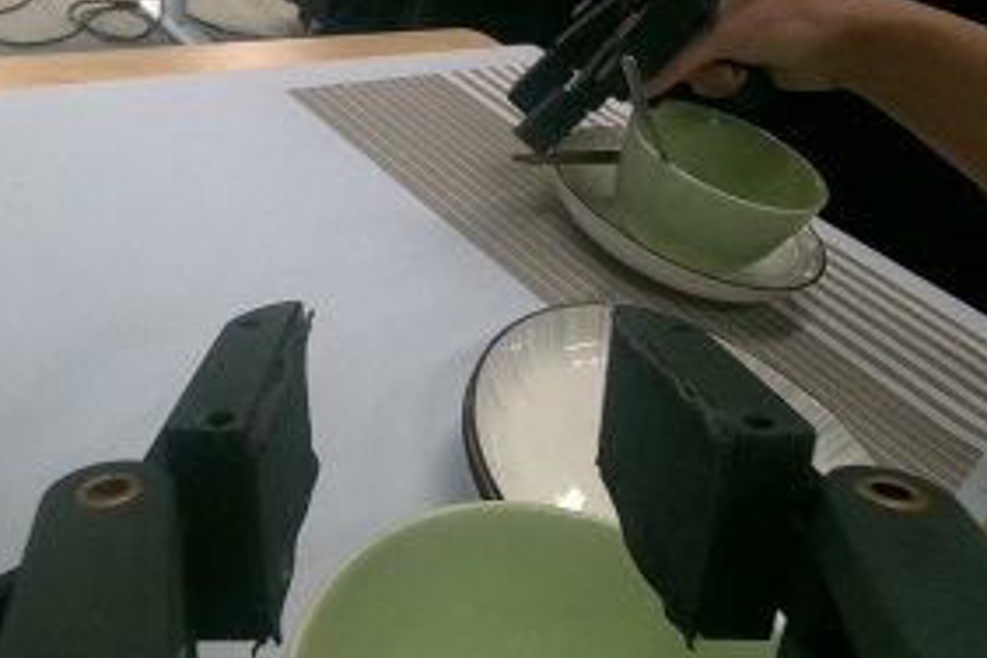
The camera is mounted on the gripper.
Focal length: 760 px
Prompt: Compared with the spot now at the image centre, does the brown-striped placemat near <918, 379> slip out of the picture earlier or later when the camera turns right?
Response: later

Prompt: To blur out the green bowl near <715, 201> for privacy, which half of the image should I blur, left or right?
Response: right

